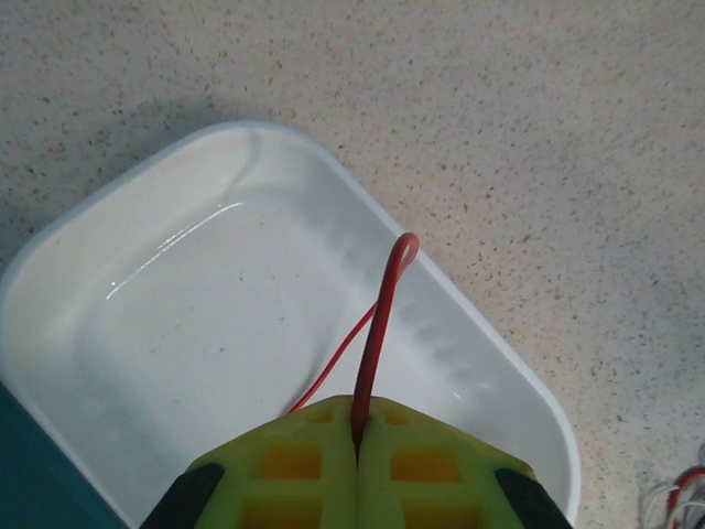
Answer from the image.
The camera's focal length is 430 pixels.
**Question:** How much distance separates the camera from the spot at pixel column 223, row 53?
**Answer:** 28.5 centimetres.

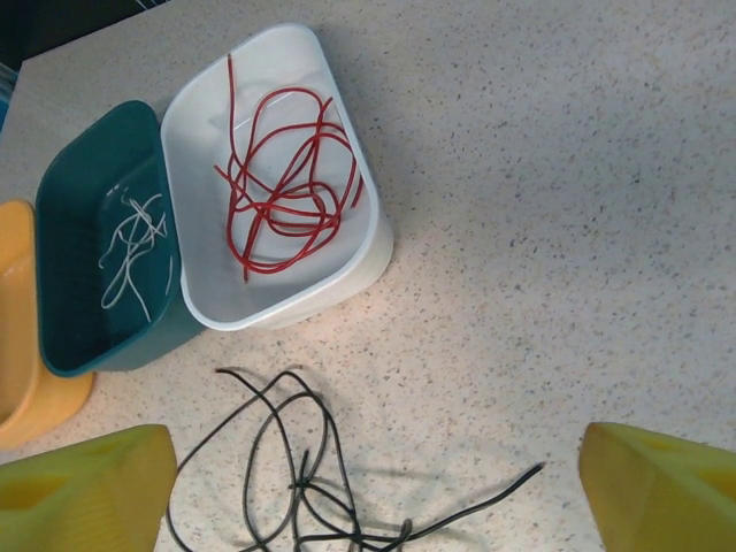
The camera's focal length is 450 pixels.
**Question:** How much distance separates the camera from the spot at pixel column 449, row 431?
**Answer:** 29.4 centimetres.

